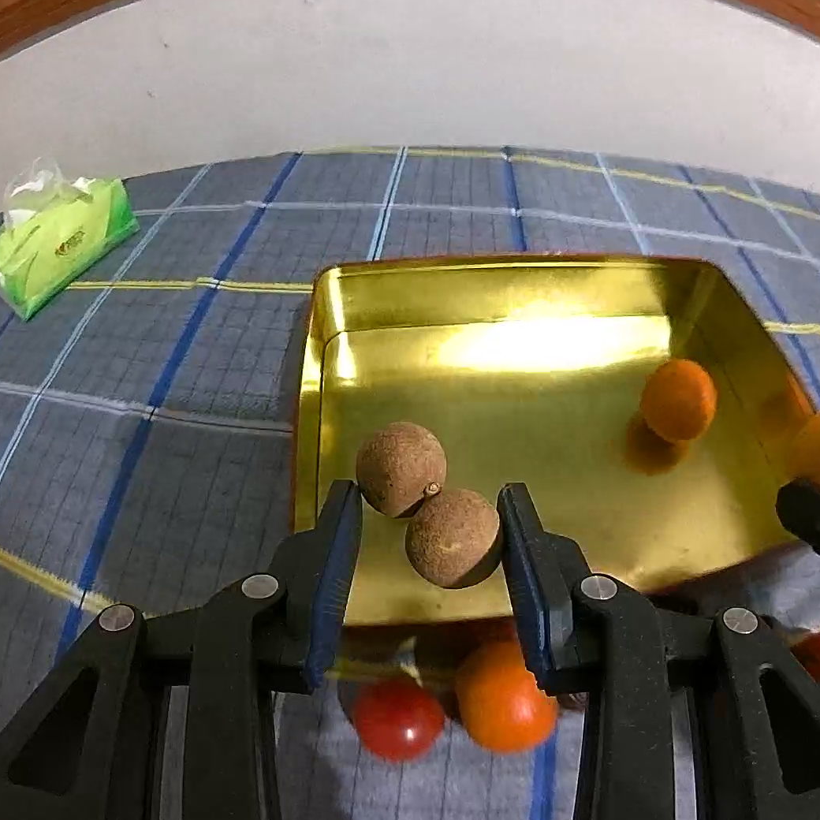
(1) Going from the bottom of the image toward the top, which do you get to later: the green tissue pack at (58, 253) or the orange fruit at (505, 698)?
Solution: The green tissue pack
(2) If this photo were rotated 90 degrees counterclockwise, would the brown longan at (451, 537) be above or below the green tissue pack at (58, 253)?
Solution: Above
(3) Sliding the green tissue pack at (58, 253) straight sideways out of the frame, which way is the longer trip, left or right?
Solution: Right
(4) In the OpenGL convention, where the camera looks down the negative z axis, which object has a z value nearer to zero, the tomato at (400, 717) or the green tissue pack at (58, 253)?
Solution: The tomato
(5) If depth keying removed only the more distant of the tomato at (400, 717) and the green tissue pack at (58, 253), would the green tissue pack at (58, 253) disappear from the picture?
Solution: Yes
